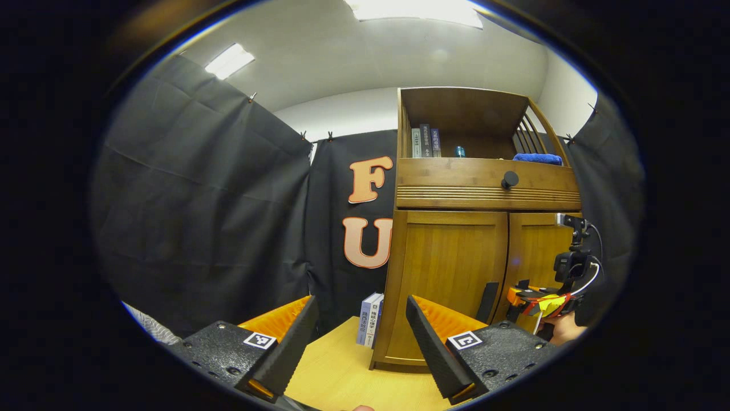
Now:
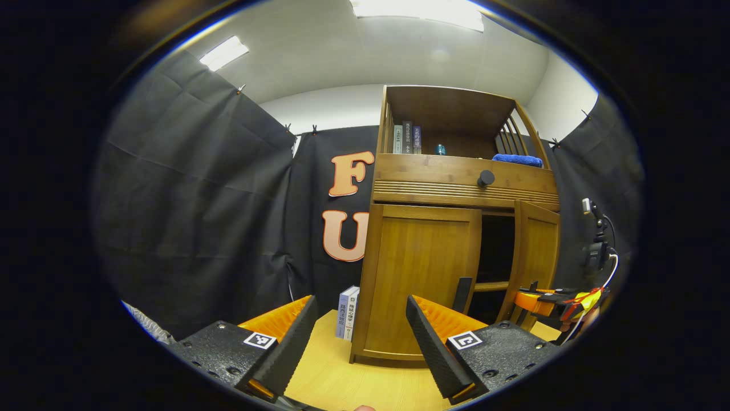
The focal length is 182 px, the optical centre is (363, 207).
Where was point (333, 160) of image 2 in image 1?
[351, 166]
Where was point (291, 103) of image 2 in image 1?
[305, 110]
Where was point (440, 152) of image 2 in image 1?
[460, 154]
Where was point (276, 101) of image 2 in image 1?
[290, 108]
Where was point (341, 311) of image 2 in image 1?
[363, 318]
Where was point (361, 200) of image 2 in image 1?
[382, 206]
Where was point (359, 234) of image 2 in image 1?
[380, 240]
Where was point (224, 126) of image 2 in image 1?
[238, 135]
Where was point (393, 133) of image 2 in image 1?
[412, 137]
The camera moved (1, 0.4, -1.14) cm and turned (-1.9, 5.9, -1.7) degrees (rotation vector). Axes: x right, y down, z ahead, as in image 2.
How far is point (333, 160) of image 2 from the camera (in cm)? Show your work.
Match in image 1: (351, 166)
Lens distortion: too large to triangulate
Estimated depth ≈ 103.0 cm
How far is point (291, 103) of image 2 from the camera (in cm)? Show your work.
Match in image 1: (305, 110)
Lens distortion: too large to triangulate
Estimated depth ≈ 189.2 cm
